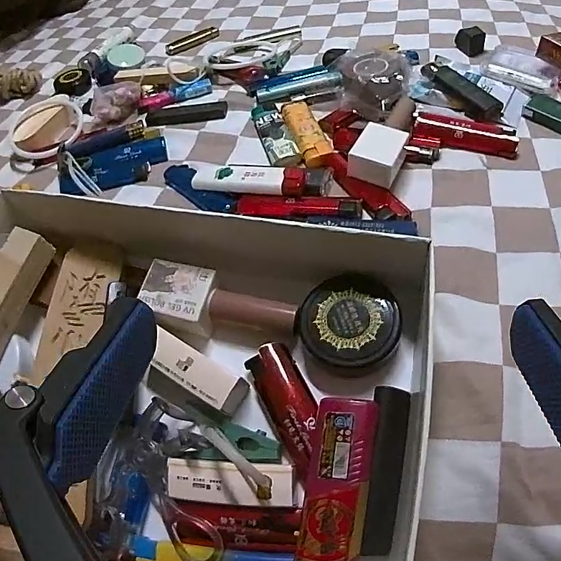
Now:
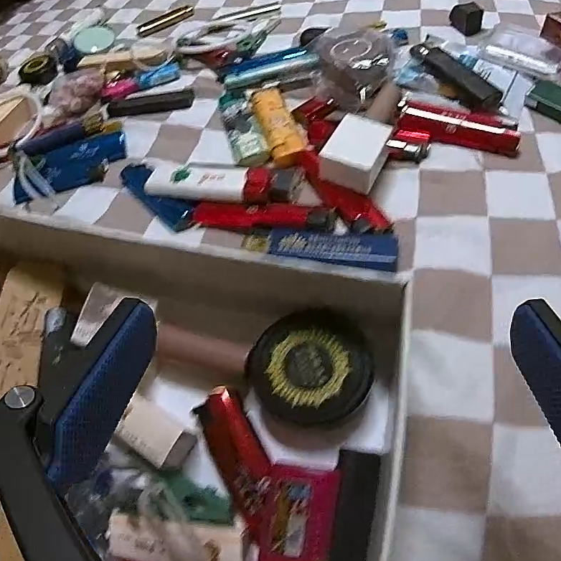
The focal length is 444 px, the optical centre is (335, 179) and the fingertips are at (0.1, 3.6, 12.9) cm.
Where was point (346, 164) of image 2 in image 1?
[371, 160]
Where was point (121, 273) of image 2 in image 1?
[177, 250]
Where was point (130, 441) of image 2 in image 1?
[191, 390]
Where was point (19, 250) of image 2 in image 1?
[77, 233]
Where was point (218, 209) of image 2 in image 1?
[259, 201]
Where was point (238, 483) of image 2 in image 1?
[287, 424]
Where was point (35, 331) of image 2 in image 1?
[96, 302]
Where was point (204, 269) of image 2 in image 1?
[255, 241]
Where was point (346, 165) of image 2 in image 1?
[372, 161]
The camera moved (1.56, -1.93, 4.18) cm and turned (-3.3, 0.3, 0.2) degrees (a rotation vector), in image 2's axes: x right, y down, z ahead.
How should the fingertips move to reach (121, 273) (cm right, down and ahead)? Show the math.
Same point in image 1: (177, 250)
Lens distortion: too large to triangulate
Depth by eye: about 18.4 cm
Right of the camera: about -9.9 cm
Down from the camera: about 4.4 cm
Offset = (right, down, depth) - fingertips = (-9.9, 4.4, 18.4) - (0.1, 3.6, 12.9) = (-10.0, 0.8, 5.5) cm
Would closing now pinch that exact spot? no
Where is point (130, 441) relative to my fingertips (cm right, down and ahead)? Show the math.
Same point in image 1: (191, 390)
Lens distortion: too large to triangulate
Depth by eye: about 14.1 cm
Right of the camera: about -8.2 cm
Down from the camera: about 10.5 cm
Offset = (right, down, depth) - fingertips = (-8.2, 10.5, 14.1) - (0.1, 3.6, 12.9) = (-8.3, 6.9, 1.2) cm
Would closing now pinch that exact spot? no
